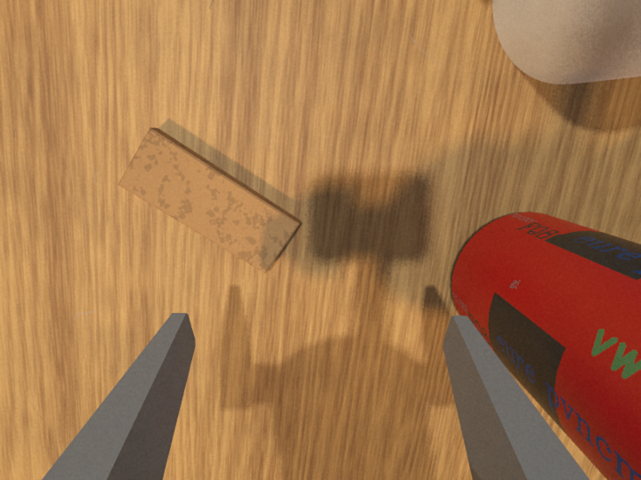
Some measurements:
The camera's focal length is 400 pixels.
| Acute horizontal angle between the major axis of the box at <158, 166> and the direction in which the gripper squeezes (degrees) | 34 |
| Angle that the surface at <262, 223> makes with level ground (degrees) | 0 |
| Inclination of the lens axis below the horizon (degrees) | 75 |
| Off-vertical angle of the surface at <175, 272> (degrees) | 90 |
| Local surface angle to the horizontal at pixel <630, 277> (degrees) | 90 |
